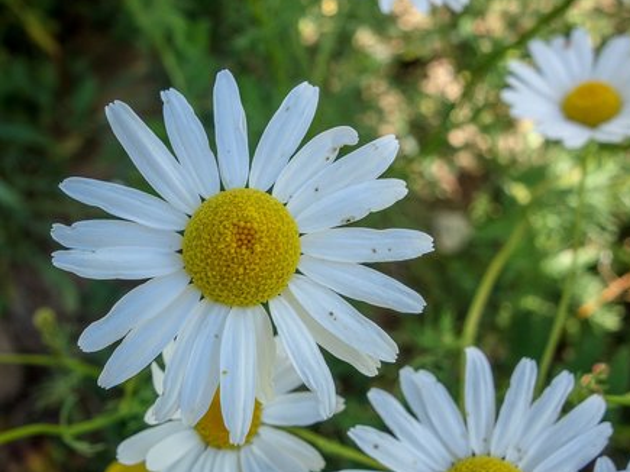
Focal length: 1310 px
Query: Distance of the white petal near 239,371 from the lens? No need to be exact. Write numbers in words.
Result: Fourteen centimetres.
